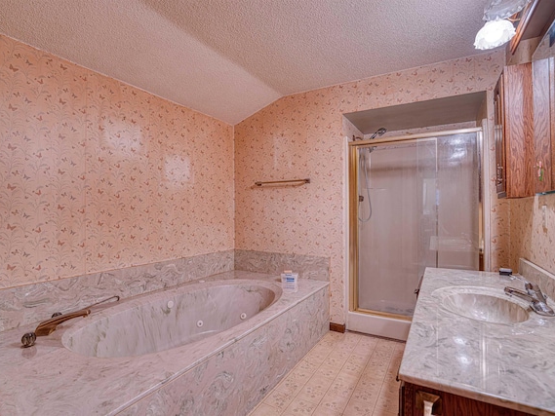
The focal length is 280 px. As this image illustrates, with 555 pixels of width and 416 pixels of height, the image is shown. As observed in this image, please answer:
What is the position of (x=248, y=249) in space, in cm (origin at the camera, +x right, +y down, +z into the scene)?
(-33, 47, 313)

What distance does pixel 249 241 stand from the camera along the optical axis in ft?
10.3

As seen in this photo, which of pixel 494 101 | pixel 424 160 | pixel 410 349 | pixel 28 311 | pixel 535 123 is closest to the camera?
pixel 410 349

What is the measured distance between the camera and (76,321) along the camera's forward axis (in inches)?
65.0

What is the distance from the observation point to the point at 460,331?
957 mm

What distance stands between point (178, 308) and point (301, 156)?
1.80m

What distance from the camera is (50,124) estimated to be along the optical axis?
66.9 inches

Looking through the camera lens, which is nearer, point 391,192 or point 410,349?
point 410,349

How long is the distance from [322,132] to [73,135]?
2.03 metres

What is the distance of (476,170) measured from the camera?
2375 mm

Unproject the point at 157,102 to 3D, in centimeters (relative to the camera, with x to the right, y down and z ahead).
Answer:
(-103, -90, 236)

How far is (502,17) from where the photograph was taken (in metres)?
1.46

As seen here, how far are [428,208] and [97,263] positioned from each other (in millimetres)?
2909

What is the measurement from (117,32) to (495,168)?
9.19ft

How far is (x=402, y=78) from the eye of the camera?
2429 mm

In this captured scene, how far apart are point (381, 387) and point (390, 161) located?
2122 millimetres

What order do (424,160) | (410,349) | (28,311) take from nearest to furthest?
(410,349) < (28,311) < (424,160)

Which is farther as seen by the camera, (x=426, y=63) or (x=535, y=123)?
(x=426, y=63)

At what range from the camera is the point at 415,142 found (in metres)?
2.58

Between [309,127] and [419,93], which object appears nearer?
[419,93]

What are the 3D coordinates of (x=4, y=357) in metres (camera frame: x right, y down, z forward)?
(-1.26, 0.69, 1.25)

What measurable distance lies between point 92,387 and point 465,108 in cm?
319

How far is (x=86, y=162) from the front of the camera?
1872 mm
